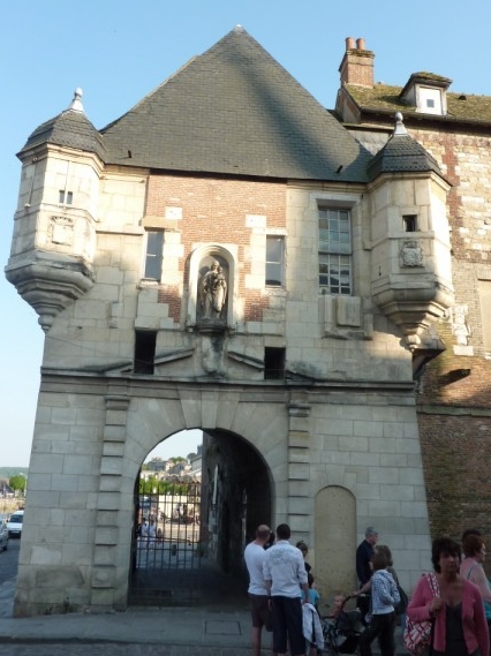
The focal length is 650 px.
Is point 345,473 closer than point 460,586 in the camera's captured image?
No

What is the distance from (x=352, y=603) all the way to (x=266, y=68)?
42.0 ft

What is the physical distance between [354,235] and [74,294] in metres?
6.07

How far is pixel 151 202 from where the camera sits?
13.6 metres

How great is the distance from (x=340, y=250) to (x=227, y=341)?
129 inches

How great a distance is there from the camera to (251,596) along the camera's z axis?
8465mm

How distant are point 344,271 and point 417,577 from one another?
6.06 metres

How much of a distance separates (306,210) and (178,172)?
2.88 m

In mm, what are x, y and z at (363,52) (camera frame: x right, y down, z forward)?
(3792, -8845, 20538)

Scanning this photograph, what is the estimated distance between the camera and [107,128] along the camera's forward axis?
14955 mm

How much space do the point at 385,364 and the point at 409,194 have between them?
359 centimetres

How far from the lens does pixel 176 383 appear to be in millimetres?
12539

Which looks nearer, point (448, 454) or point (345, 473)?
point (345, 473)

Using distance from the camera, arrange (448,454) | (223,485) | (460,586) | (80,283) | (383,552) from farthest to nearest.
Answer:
(223,485) > (448,454) > (80,283) > (383,552) > (460,586)

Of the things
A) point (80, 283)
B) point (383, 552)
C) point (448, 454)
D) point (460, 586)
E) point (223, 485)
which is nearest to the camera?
point (460, 586)

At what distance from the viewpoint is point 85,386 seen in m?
12.3

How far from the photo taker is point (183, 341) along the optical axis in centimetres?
1285

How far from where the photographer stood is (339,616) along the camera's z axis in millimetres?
9018

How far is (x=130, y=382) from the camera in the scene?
12436mm

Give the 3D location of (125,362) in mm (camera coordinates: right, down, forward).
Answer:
(-2307, 653, 12473)

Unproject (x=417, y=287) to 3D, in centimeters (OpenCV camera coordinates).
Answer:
(335, -80, 1277)

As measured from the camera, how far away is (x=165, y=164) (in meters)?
13.8
